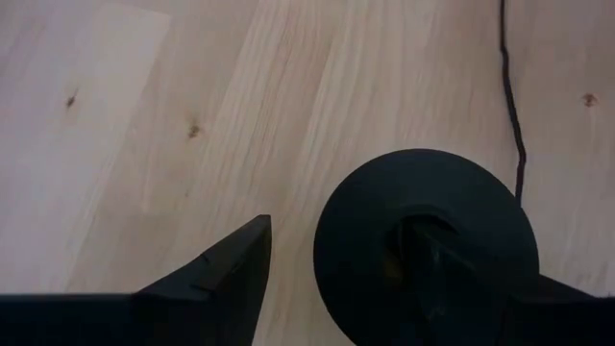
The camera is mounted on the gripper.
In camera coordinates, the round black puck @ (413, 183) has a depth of 10.3 centimetres.
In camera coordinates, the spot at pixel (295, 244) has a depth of 12.6 centimetres.
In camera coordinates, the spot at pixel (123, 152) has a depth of 14.1 centimetres.
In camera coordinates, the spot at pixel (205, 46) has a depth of 14.4 centimetres.
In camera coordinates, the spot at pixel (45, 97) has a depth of 15.1 centimetres.
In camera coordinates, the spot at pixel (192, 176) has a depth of 13.6 centimetres.
